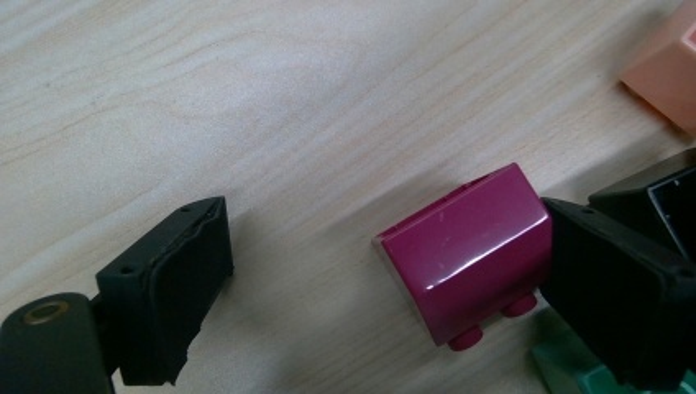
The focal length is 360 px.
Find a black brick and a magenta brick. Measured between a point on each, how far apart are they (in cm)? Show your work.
Black brick: at (657, 197), depth ≈ 7.7 cm
Magenta brick: at (467, 263), depth ≈ 7.8 cm
Gap in the image plane ≈ 4.4 cm
Depth gap = 7.8 - 7.7 = 0.1 cm
Distance = sqrt(gap in the image plane^2 + depth gap^2) = sqrt(4.4^2 + 0.1^2) = 4.4 cm
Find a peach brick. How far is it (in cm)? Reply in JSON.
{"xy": [663, 74], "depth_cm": 8.9}
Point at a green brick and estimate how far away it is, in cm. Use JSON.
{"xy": [565, 370], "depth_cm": 7.6}
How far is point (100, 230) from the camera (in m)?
0.10
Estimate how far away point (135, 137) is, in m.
0.10
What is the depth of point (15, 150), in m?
0.11
